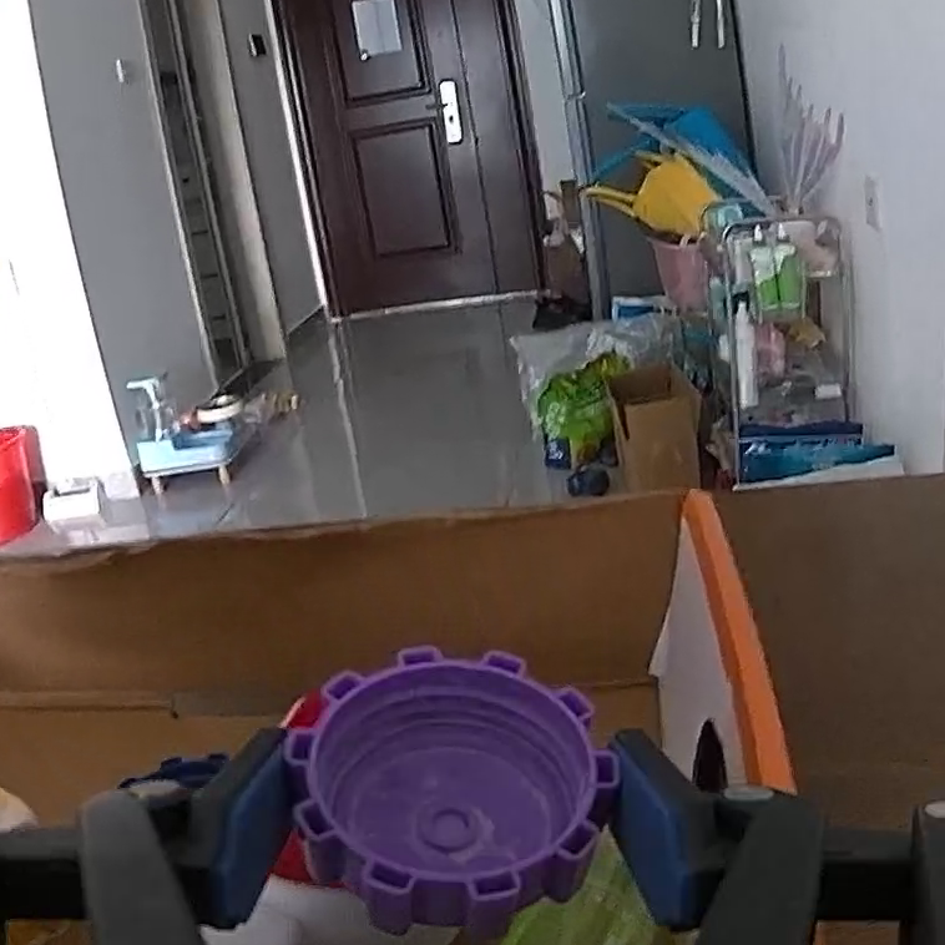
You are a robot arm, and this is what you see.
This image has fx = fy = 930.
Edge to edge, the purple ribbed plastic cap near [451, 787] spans 4.4 centimeters.
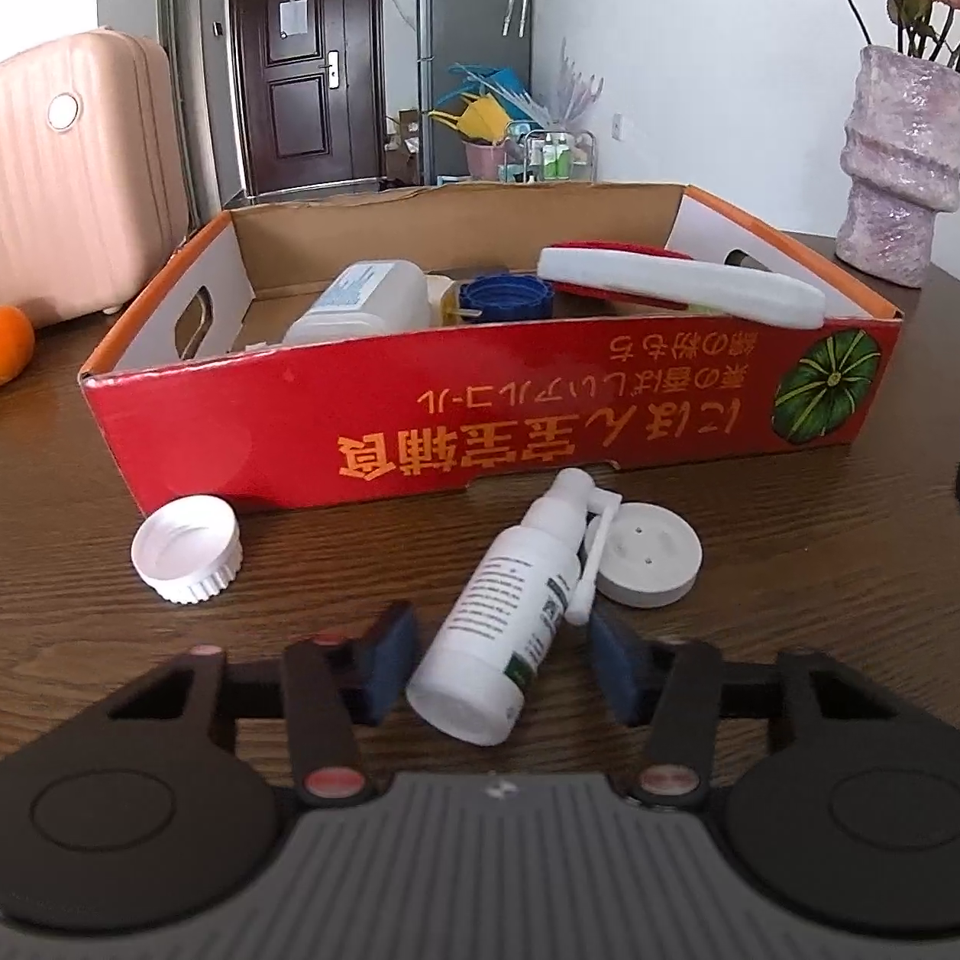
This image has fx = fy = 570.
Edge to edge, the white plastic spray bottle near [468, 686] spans 2.7 centimeters.
